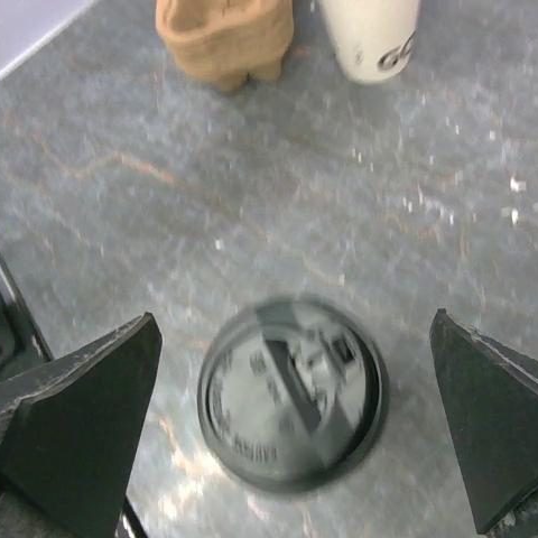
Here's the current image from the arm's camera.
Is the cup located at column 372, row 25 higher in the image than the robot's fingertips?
Yes.

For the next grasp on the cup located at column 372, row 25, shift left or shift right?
Right.

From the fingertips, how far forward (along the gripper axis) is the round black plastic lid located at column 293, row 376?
About 0.7 inches.

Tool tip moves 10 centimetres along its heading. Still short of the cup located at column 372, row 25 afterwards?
Yes.

